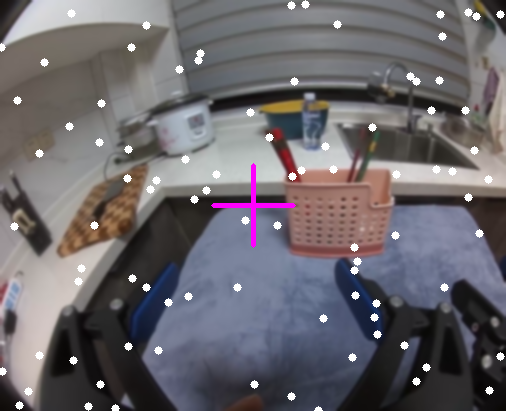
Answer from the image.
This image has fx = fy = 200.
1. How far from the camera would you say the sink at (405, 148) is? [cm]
That's 73.0 cm.
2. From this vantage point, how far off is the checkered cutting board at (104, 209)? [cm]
I'd say 46.7 cm.
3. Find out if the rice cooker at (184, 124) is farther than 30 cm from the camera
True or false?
True.
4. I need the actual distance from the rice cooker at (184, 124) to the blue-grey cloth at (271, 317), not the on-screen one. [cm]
Roughly 67.7 cm.
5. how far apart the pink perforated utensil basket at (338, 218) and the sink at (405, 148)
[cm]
The distance is about 79.2 cm.
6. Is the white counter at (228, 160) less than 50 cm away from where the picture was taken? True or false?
False.
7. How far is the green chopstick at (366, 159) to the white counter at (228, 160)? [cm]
approx 43.2 cm
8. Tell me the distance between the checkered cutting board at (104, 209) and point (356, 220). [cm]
My estimate is 61.8 cm.
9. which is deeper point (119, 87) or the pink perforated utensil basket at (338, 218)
I'd go with point (119, 87).
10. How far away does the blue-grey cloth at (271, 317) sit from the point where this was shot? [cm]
26.4 cm.
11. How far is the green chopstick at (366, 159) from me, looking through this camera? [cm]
It's about 28.7 cm away.
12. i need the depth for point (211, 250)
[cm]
I'd estimate 40.7 cm.
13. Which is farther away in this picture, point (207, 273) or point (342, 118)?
The more distant is point (342, 118).
